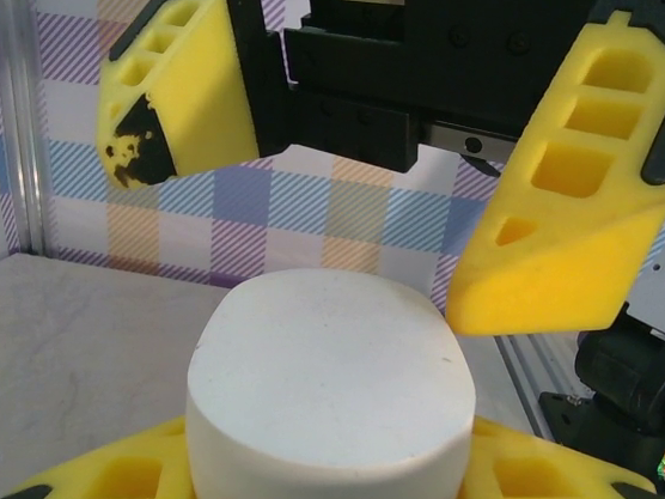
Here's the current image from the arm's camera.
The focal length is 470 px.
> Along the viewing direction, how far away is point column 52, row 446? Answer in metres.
About 0.366 m.
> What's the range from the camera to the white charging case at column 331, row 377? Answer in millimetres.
About 64 mm.
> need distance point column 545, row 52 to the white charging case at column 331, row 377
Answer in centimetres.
About 10.1 cm.
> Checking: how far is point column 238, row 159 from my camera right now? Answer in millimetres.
About 162 mm.
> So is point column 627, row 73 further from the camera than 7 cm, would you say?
Yes.
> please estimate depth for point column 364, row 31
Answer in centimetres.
About 15.6 cm.
